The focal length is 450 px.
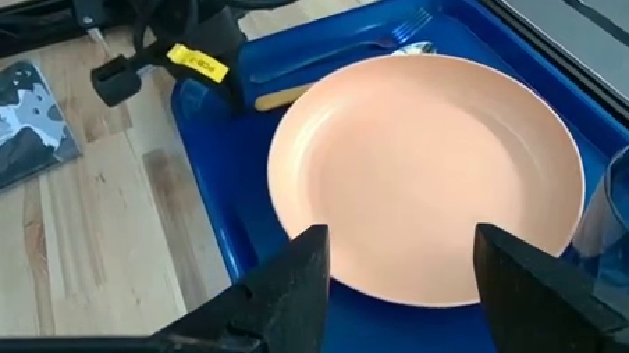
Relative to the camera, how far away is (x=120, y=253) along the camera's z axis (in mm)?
374

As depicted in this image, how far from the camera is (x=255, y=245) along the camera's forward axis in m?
0.364

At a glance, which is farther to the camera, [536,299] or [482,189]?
[482,189]

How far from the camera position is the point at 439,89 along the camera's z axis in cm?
42.2

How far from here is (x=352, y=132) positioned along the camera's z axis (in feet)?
1.355

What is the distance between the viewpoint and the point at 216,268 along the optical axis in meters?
0.357

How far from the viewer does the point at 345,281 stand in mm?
316

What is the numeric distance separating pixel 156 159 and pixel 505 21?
1.312 ft

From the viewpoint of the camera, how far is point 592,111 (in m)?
0.385

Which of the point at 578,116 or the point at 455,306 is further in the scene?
the point at 578,116

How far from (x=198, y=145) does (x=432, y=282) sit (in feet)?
0.805

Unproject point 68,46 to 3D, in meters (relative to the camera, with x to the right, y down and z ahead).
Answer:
(-0.277, -0.148, 0.541)

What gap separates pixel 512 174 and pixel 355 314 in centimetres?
17.5

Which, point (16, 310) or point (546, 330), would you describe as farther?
point (16, 310)

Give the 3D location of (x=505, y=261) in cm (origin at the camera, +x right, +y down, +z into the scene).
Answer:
(3.7, 1.6, 8.3)

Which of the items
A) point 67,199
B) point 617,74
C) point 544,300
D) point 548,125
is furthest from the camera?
point 617,74

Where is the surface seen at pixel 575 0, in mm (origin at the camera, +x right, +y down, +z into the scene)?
(1179, -797, 1891)

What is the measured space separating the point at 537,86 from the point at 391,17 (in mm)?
186

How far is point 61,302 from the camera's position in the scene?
0.355 meters

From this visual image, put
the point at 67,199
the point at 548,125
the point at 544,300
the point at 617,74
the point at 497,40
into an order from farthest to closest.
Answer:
1. the point at 617,74
2. the point at 497,40
3. the point at 67,199
4. the point at 548,125
5. the point at 544,300

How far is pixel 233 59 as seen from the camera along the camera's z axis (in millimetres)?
395

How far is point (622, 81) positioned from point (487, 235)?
1.916 metres

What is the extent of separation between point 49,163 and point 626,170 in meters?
0.461
